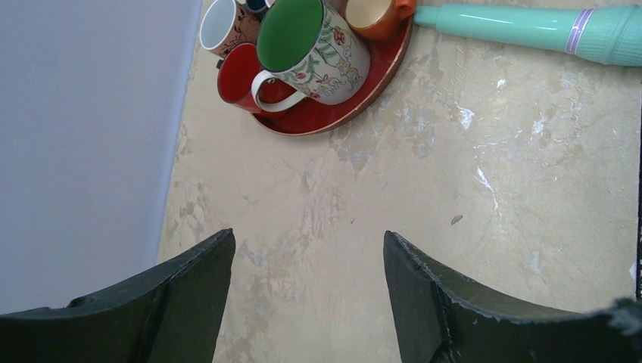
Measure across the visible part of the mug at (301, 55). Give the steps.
Actual size ≈ 13.8 cm
Opposite edges: (258, 55), (369, 55)
Size in pixels = 369 - 258 = 111 px
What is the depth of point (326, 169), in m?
0.45
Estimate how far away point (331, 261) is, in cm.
42.0
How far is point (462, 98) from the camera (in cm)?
35.7
